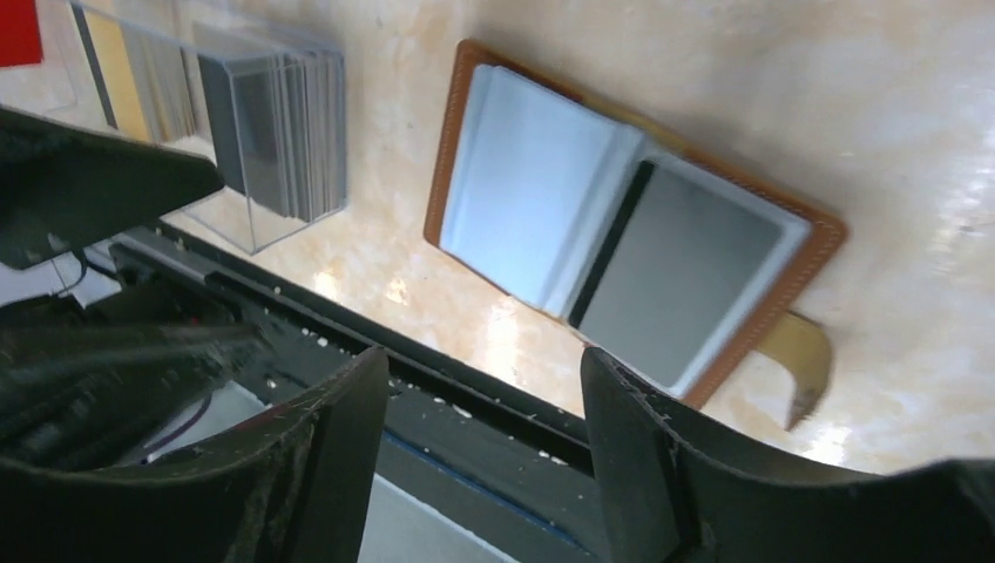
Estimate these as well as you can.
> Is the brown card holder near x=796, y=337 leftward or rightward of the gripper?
right
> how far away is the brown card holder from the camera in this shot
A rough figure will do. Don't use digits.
nineteen centimetres
